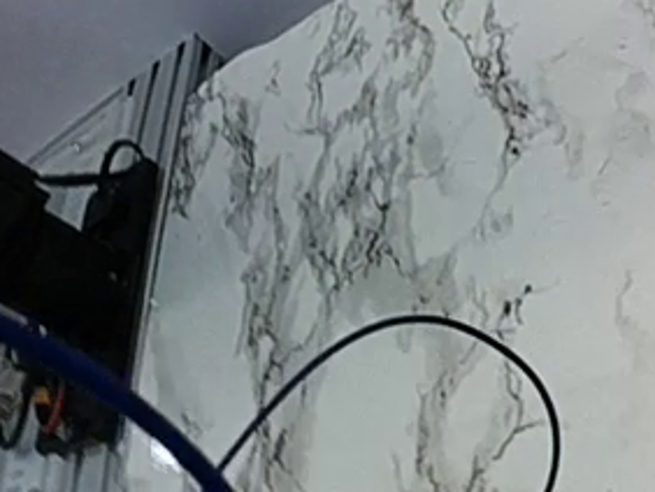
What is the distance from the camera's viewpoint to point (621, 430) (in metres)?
0.236

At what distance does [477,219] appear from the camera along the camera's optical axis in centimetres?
31.8

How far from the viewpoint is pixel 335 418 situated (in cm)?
31.6

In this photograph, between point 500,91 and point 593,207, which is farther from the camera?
point 500,91

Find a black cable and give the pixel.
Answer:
[553, 423]

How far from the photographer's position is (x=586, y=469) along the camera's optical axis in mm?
237

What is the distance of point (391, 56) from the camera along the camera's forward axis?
1.347 feet

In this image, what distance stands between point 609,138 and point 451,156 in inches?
2.98

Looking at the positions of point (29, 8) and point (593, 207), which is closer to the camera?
point (593, 207)

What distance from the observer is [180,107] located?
543 mm

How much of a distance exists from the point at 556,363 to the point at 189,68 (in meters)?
0.392

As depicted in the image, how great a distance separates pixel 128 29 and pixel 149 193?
158mm

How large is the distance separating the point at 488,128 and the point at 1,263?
10.37 inches

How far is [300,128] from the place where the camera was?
17.10 inches

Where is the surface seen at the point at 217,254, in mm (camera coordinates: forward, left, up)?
(426, 59, -4)

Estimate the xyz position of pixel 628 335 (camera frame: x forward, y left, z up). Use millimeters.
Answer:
(250, -99, -30)

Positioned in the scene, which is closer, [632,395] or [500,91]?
[632,395]

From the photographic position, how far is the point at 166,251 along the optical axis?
46.3 cm
